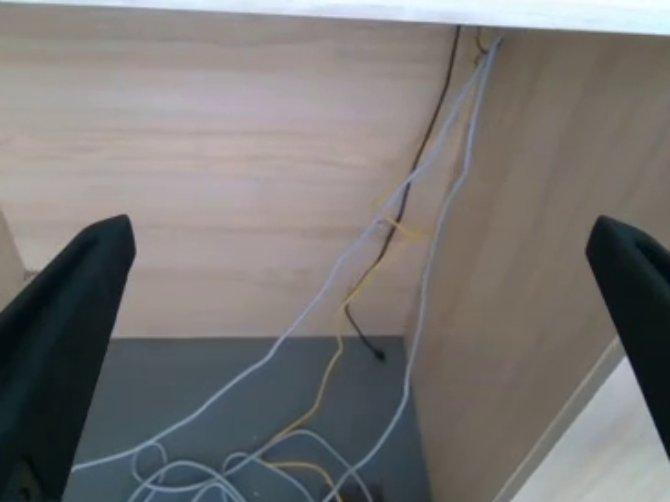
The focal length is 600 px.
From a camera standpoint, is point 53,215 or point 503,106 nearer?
point 503,106

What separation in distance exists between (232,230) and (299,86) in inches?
11.42

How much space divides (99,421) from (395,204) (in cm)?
65.8

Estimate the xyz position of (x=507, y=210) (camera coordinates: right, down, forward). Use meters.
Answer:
(0.216, -0.050, 0.765)

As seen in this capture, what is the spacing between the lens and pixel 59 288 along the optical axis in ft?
0.334

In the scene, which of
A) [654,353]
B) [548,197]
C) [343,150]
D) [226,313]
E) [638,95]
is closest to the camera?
[654,353]

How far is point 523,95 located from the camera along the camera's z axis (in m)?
0.715

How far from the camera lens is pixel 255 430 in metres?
1.083

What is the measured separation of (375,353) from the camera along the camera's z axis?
47.21 inches

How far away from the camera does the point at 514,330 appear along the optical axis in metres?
0.743

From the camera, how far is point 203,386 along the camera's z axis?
1.123 metres

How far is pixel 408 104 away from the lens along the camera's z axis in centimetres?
85.9

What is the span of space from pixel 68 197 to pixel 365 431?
0.653m

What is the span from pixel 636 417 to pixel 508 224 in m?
0.263

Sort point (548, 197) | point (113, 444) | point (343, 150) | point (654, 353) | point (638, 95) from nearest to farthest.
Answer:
point (654, 353) → point (638, 95) → point (548, 197) → point (343, 150) → point (113, 444)

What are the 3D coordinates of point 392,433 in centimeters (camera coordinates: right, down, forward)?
(10.5, 34.2, 110.9)

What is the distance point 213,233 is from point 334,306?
287 millimetres

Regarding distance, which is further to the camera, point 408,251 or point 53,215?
point 408,251

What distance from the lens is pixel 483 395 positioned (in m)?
0.835

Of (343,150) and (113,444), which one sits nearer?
(343,150)

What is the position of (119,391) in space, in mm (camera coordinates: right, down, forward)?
(-402, 265, 1101)

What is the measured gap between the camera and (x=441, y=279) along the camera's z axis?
1.004m

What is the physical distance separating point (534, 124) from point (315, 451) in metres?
0.685
